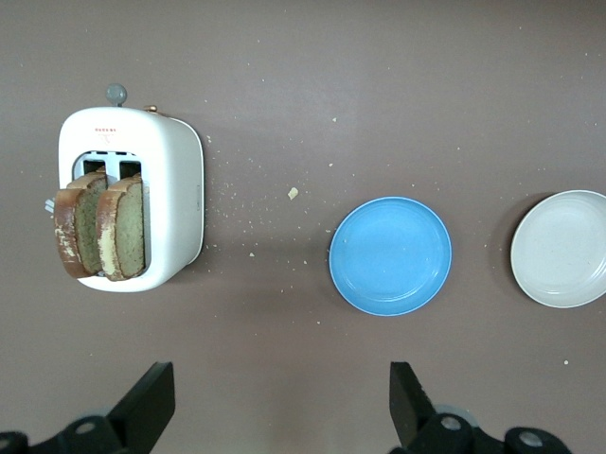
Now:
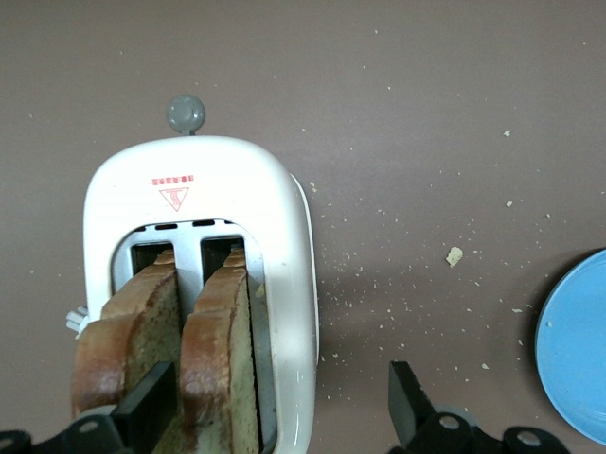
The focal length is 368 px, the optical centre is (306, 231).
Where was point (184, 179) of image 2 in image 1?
[111, 130]
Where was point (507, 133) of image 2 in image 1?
[334, 120]
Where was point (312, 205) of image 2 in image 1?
[207, 151]
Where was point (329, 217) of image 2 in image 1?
[218, 159]
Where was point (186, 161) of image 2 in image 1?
[112, 120]
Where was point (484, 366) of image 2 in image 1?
[305, 262]
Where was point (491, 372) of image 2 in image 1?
[309, 266]
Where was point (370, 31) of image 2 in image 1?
[255, 40]
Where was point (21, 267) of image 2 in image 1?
[14, 168]
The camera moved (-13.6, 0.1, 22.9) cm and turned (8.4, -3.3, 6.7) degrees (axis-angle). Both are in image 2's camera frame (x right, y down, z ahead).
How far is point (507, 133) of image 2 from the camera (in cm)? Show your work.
In image 1: (334, 120)
Lens distortion: small
Corrected for the turn = (334, 120) rotated by (-8.4, 3.3, -6.7) degrees = (344, 173)
Parallax in x = 344 - 507 = -163 px
Pixels from centre = 344 - 306 = 38 px
Depth = (focal length * move right - pixels from centre * move ahead) / parallax = (368 * (-13.6) - 38 * 22.9) / (-163) = (-5004.8 - 870.2) / (-163) = -5875 / (-163) = 36.0 cm
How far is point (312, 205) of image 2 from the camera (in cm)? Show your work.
In image 1: (207, 151)
Lens distortion: small
Corrected for the turn = (207, 151) rotated by (-8.4, 3.3, -6.7) degrees = (226, 217)
Parallax in x = 226 - 312 = -86 px
Pixels from centre = 226 - 306 = -80 px
Depth = (focal length * move right - pixels from centre * move ahead) / parallax = (368 * (-13.6) - (-80) * 22.9) / (-86) = (-5004.8 - (-1832)) / (-86) = -3172.8 / (-86) = 36.9 cm
